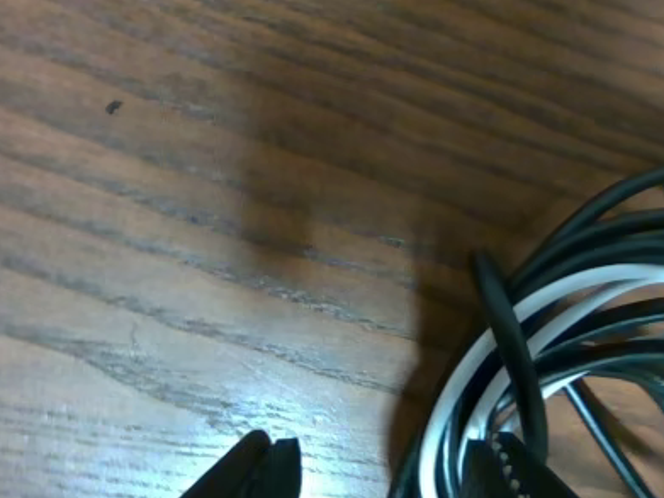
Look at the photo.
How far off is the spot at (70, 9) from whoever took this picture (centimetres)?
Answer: 12 cm, roughly.
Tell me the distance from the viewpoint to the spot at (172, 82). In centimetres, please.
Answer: Close to 12 cm.
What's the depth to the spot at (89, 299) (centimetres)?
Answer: Maybe 13 cm.
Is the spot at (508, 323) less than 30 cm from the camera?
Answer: Yes
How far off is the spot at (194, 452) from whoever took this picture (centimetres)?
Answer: The depth is 14 cm.
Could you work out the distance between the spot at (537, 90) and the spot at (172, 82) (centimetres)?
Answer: Close to 8 cm.
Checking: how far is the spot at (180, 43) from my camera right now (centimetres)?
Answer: Around 12 cm.
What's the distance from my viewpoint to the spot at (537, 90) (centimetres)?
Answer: 13 cm.
